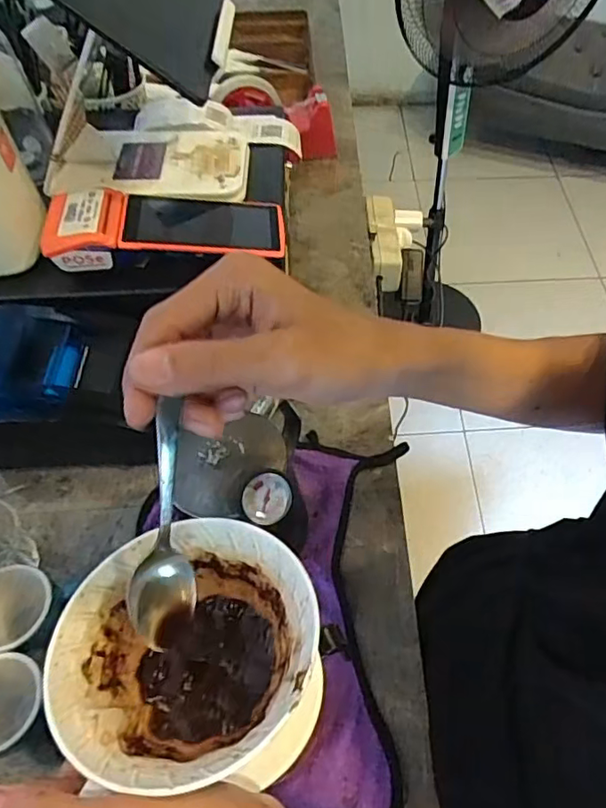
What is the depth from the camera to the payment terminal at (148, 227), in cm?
55.8
